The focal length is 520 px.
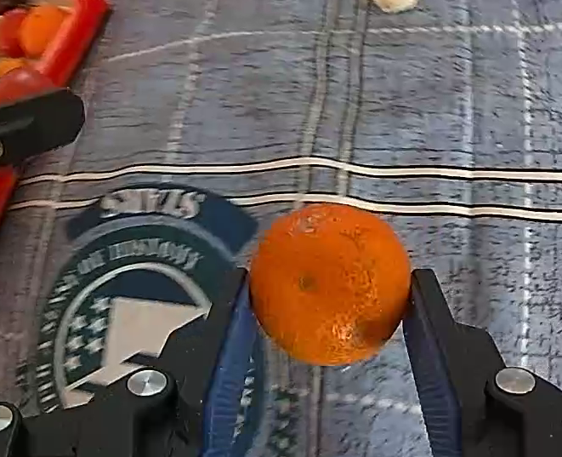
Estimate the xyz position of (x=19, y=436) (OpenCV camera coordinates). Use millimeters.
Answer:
(-41, 34, 71)

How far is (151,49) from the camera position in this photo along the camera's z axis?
10.41 inches

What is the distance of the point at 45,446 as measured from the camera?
73 millimetres

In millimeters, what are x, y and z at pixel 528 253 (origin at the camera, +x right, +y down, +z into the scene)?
(84, 11, 167)

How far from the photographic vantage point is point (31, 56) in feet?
0.910

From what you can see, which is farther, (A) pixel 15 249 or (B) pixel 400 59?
(A) pixel 15 249

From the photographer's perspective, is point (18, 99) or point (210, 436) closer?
point (210, 436)

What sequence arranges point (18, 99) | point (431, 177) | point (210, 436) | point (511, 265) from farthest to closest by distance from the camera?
point (431, 177), point (511, 265), point (18, 99), point (210, 436)

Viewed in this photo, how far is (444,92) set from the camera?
0.195 metres

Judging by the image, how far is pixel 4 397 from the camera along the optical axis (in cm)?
22.8

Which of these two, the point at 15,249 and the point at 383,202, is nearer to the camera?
the point at 383,202

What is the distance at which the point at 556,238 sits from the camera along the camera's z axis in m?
0.165

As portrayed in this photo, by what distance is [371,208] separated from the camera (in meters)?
0.193

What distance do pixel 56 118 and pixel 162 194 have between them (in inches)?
3.09

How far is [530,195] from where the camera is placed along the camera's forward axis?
17.2 centimetres

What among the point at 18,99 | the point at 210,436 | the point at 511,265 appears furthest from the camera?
the point at 511,265

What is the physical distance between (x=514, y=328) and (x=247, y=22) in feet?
0.615

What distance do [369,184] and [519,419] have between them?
13.5cm

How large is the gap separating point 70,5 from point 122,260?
0.184 metres

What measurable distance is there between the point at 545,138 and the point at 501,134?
1.7cm

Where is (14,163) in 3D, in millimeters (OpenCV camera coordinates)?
(-82, -17, 144)

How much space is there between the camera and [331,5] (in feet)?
0.762
